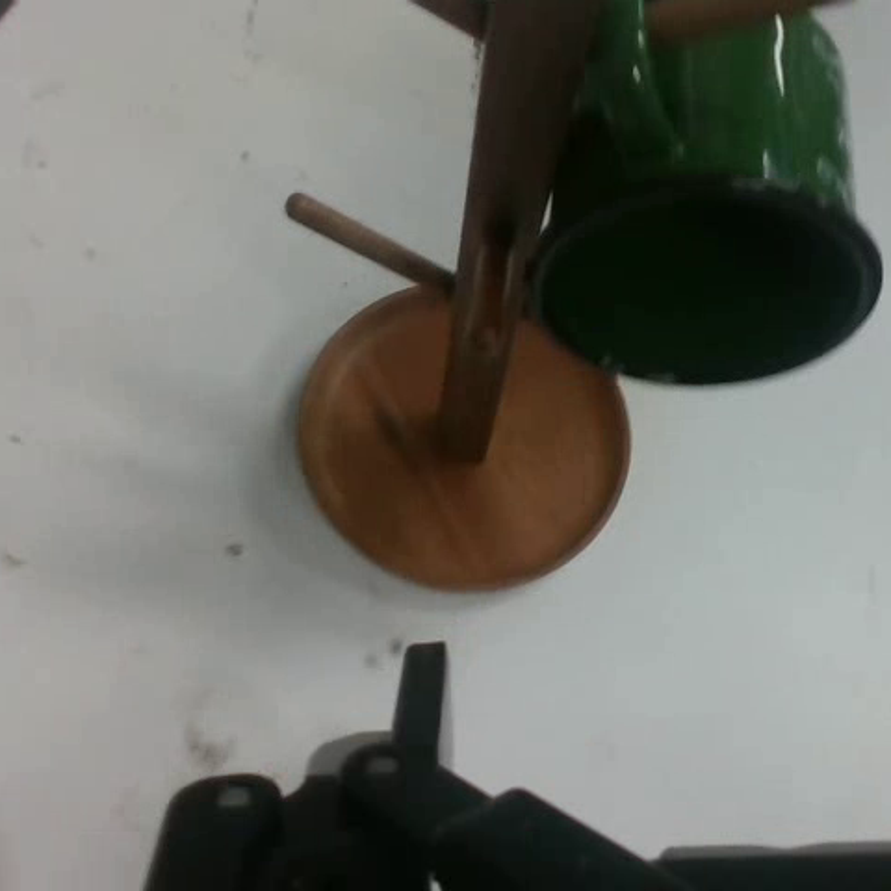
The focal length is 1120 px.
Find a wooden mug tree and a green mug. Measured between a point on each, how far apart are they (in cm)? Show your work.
Wooden mug tree: pixel (498, 242), depth: about 32.0 cm
Green mug: pixel (711, 223), depth: about 33.3 cm
Difference across the image: about 6.3 cm
Depth difference = 33.3 - 32.0 = 1.3 cm
Total distance = sqrt(difference across the image^2 + depth difference^2) = sqrt(6.3^2 + 1.3^2) = 6.4 cm
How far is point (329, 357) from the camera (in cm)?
51.4
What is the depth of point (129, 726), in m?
0.464
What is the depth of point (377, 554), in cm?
48.9
